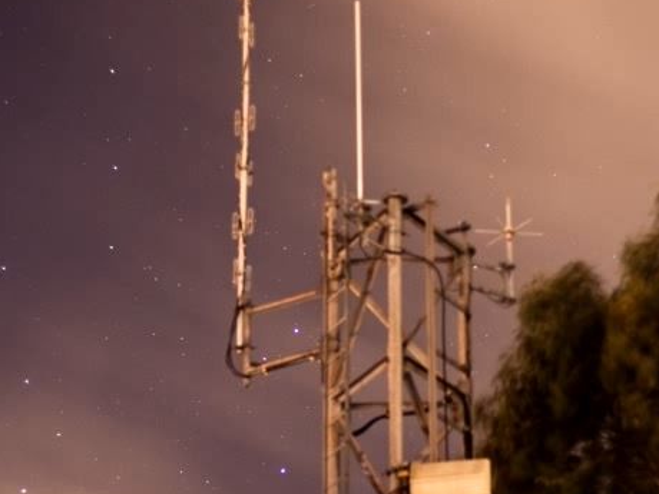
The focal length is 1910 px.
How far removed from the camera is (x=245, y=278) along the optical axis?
15365 millimetres

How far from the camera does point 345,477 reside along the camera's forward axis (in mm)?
14090

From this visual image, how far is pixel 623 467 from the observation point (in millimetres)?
17793

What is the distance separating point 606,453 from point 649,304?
1966 millimetres

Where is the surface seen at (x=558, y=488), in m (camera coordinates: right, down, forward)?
(2.18, 2.31, 18.06)

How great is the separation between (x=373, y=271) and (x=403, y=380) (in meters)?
0.91

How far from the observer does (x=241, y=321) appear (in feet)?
49.9

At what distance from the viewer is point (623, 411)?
1712 centimetres

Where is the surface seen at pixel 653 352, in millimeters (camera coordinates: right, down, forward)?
(2849, 929, 16623)

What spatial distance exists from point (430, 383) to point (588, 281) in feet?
14.0

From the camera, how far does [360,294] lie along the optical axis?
14.5 metres

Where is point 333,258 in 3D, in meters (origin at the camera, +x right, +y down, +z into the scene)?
(0.03, 0.09, 14.69)

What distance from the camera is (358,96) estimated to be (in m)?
15.4

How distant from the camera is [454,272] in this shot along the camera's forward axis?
14.9 m

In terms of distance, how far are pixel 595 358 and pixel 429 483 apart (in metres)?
5.17

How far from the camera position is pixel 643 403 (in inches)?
662
